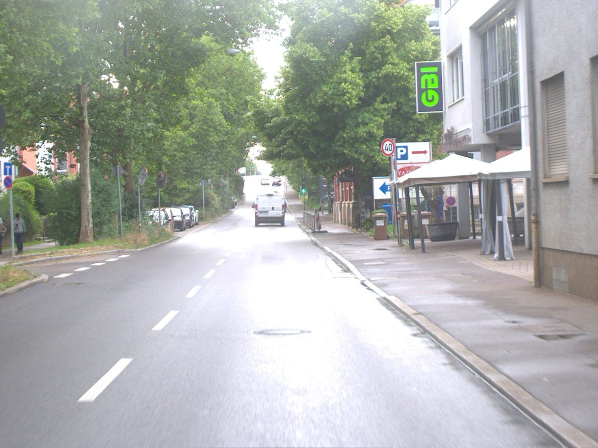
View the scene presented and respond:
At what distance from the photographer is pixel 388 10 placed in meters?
61.4

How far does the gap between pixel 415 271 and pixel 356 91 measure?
33079 millimetres

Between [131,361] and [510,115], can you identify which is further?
[510,115]

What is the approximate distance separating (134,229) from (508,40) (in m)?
17.6

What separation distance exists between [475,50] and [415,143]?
11992mm

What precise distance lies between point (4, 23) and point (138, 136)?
26942 millimetres

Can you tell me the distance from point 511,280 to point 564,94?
173 inches

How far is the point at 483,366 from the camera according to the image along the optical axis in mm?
11569

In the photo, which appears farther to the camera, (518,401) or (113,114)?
(113,114)

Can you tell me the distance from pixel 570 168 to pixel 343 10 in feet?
142

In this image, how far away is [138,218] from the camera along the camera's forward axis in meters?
57.8

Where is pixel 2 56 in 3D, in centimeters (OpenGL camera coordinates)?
(-643, 362, -2770)

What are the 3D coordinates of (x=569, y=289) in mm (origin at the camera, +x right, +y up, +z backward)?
(4159, -995, -19732)

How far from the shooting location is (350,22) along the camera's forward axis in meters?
63.5

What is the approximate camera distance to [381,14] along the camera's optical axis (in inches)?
2440

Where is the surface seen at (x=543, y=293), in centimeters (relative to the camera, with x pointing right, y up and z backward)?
(371, -104, -1945)

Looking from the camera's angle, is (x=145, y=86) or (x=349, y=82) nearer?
(x=145, y=86)

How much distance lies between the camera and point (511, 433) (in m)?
8.49

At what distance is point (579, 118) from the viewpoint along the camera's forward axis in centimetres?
1852

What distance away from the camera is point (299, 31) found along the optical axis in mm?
64088

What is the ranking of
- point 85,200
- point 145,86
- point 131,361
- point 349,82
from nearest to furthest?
point 131,361 < point 85,200 < point 145,86 < point 349,82

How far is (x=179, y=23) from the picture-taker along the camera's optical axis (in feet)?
175

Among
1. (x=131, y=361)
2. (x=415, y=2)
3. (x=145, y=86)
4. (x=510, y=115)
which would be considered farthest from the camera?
(x=415, y=2)
